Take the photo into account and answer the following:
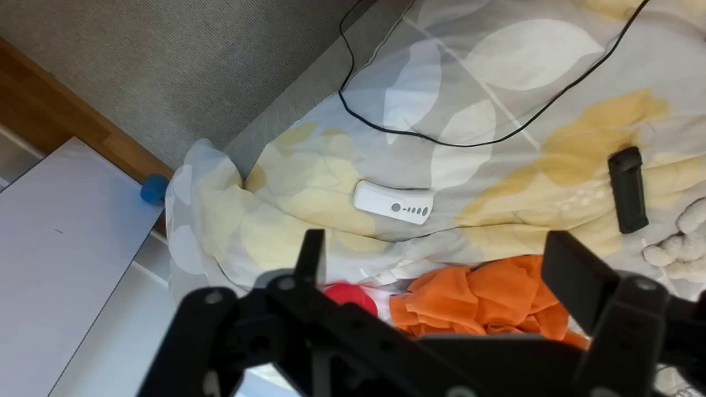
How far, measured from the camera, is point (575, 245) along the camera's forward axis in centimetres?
14.0

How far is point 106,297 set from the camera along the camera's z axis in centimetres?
103.4

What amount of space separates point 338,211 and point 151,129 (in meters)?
0.907

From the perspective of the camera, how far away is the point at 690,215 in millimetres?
752

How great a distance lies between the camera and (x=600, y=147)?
2.161ft

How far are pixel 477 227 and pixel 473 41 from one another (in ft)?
1.041

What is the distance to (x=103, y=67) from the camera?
3.863 feet

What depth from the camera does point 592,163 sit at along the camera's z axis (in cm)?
66.5

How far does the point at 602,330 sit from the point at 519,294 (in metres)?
0.720

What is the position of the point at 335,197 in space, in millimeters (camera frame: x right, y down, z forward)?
(-33, -5, 665)

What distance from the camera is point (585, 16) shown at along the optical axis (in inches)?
21.95

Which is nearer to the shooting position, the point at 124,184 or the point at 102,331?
the point at 102,331

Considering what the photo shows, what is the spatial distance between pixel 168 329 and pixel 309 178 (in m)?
0.569

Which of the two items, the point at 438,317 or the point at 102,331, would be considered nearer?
the point at 438,317

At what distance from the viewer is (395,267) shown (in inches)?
28.72

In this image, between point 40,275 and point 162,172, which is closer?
point 40,275

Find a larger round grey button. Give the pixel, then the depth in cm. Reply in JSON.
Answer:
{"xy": [396, 208], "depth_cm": 66.5}

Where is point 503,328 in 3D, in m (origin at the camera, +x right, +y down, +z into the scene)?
(0.296, 0.259, 0.812)
